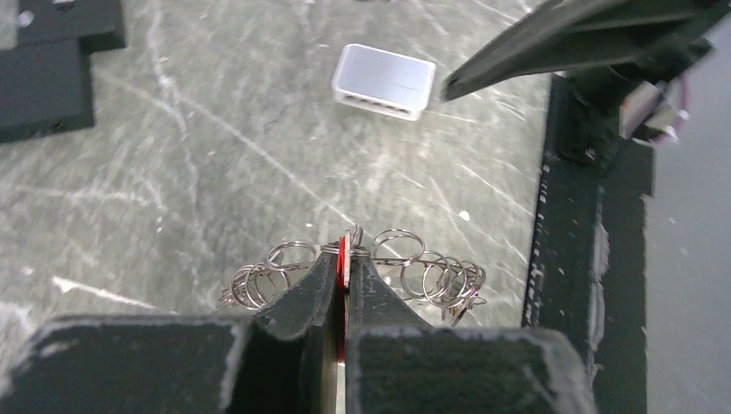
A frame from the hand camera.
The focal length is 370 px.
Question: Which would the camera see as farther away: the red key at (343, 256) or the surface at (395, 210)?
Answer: The surface at (395, 210)

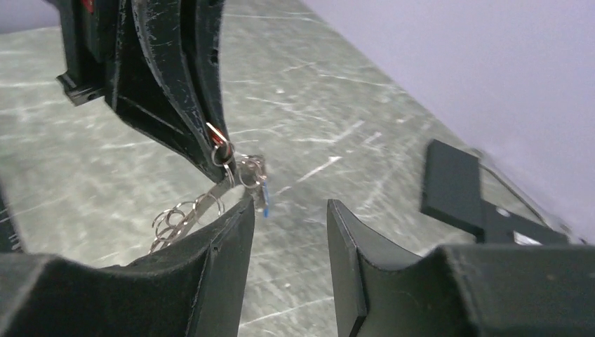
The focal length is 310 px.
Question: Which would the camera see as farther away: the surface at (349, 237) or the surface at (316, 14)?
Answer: The surface at (316, 14)

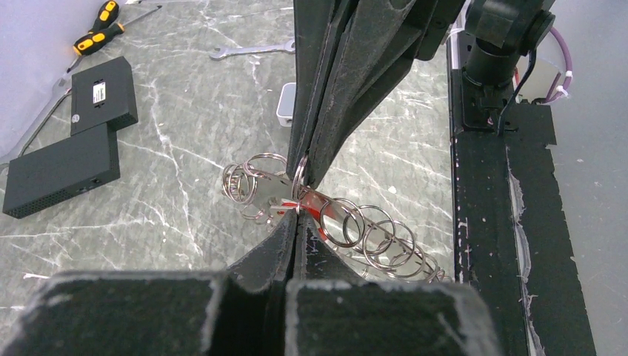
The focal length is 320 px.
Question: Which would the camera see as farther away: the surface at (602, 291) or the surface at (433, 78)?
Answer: The surface at (433, 78)

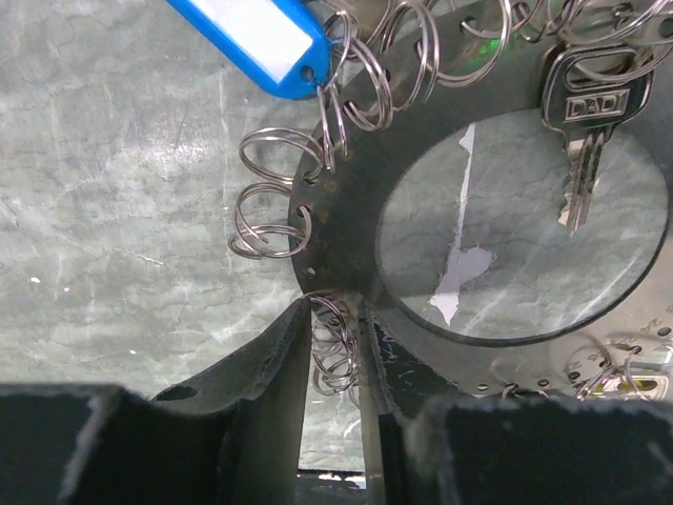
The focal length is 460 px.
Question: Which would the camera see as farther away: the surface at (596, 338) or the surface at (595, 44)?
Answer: The surface at (596, 338)

